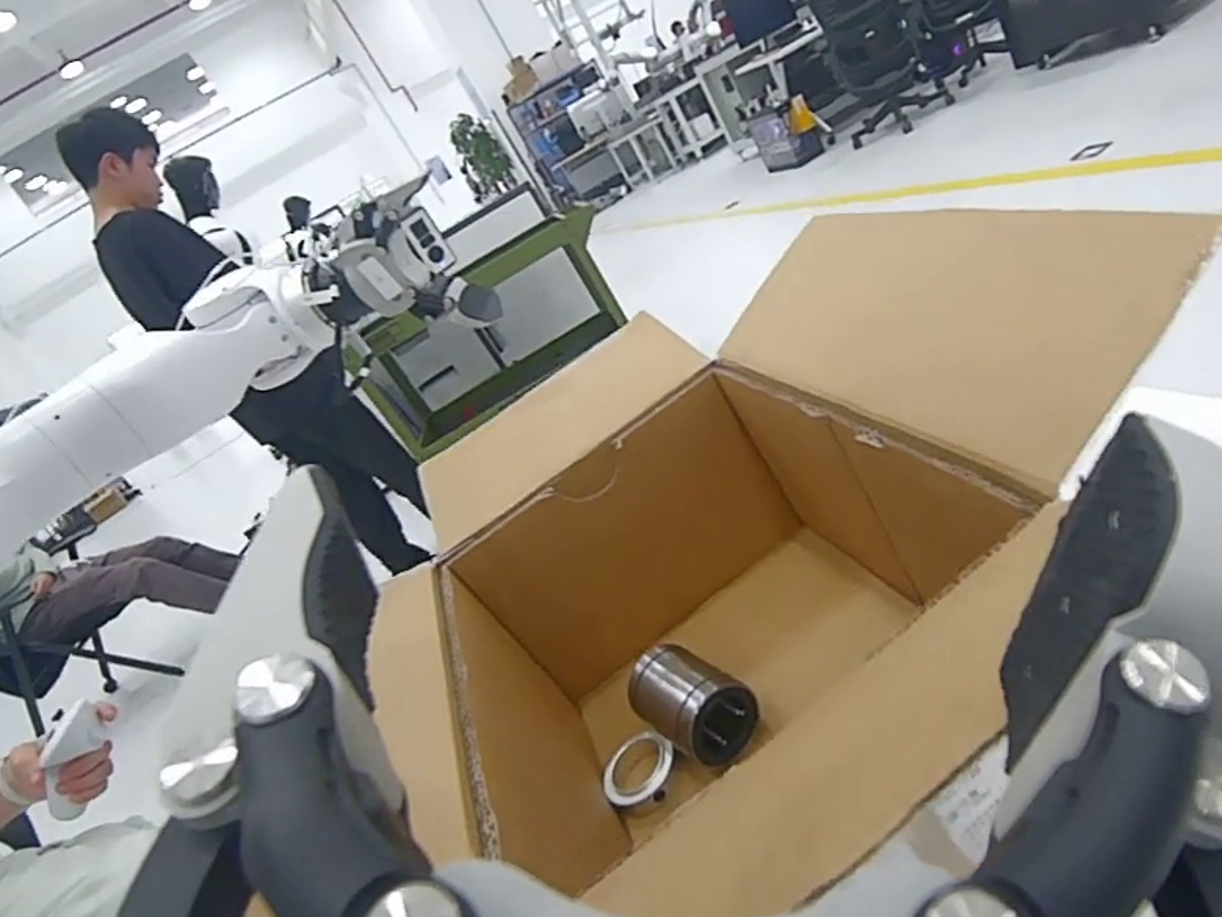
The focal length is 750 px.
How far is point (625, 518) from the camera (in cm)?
52.8
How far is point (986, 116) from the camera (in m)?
3.480
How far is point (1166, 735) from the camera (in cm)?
6.8
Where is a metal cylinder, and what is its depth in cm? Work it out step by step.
Location: (682, 696)
Opposite edges: (668, 739), (715, 668)
Size in pixels = √((715 − 668)² + (739 − 668)²) = 85 px
True size ≈ 4.8 cm
Distance from the camera = focal length × true size / size in pixels = 750 × 4.8 / 85 = 42.4 cm
